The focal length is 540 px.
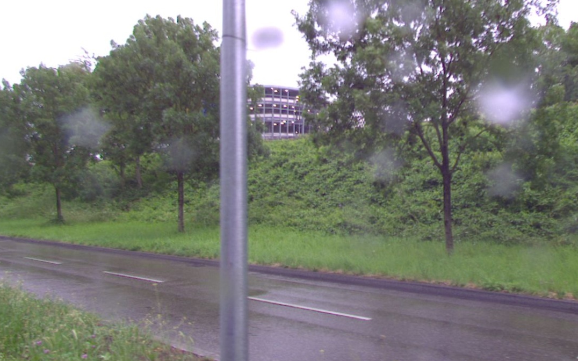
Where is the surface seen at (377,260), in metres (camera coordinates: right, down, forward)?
(2.17, 1.91, 12.90)

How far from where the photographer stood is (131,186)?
4778 centimetres

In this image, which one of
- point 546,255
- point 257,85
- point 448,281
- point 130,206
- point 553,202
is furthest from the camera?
point 130,206

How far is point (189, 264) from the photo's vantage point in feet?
56.5

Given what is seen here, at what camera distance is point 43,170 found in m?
34.1

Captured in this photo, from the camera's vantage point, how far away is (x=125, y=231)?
29.2 m

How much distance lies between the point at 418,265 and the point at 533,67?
17.1 feet

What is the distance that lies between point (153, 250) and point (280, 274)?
7.74 metres

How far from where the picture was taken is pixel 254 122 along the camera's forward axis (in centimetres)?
2589

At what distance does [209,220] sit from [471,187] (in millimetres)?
14366

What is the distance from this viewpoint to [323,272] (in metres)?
13.1

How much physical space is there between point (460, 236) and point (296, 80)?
7.82 metres

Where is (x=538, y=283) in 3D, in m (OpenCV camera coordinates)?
(4.65, 1.87, 9.45)

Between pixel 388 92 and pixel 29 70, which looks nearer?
pixel 388 92

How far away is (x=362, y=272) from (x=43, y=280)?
7.12 m

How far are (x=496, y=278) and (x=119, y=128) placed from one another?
1956cm

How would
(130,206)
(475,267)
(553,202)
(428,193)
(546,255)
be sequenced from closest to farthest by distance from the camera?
(475,267)
(546,255)
(553,202)
(428,193)
(130,206)

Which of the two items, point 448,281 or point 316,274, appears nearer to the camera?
point 448,281

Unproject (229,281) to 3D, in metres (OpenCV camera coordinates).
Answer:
(-1.75, 2.97, 16.53)

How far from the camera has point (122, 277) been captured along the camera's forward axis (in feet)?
44.6

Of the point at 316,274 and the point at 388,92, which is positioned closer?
the point at 316,274

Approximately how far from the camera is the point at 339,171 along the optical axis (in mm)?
29218

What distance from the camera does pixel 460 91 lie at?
16.0 m
